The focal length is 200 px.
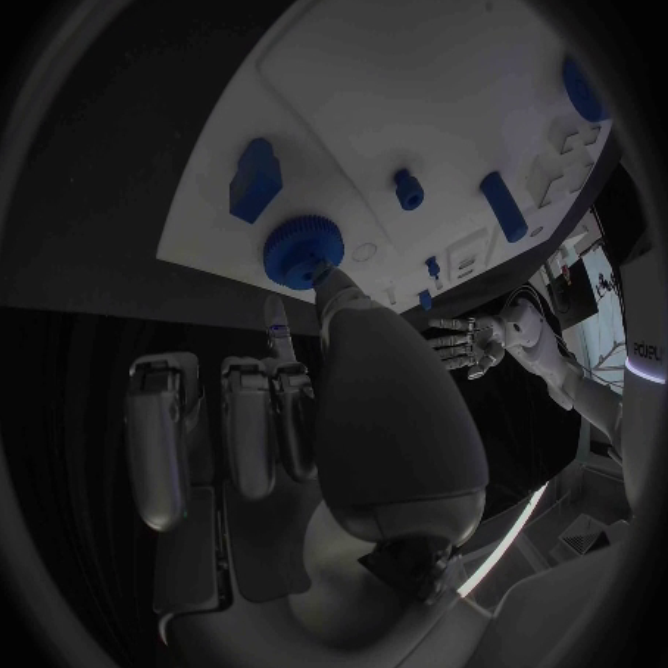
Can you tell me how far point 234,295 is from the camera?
17.7 centimetres

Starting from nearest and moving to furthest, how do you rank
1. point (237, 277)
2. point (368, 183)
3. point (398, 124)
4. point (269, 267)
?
point (398, 124) < point (368, 183) < point (269, 267) < point (237, 277)

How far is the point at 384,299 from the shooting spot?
0.296m

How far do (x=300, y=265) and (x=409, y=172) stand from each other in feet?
0.261

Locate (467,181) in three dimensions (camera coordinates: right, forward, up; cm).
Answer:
(8.5, 9.6, 7.7)

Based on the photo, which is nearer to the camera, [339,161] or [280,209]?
[339,161]

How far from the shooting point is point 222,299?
0.583ft

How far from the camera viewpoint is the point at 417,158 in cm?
8.0

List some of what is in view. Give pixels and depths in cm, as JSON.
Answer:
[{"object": "small blue block", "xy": [253, 178], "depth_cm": 6.0}, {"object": "short blue peg", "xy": [406, 189], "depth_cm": 8.5}]

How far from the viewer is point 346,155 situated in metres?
0.074

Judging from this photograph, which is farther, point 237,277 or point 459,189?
point 237,277

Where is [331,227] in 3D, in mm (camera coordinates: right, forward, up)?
(-1, 125, 57)

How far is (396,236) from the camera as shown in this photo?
0.140 m

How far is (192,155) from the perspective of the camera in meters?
0.060

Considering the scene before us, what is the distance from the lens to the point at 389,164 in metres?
0.082

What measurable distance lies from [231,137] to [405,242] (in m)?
0.134

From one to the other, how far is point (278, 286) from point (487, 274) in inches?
15.54

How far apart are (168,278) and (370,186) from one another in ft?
0.520
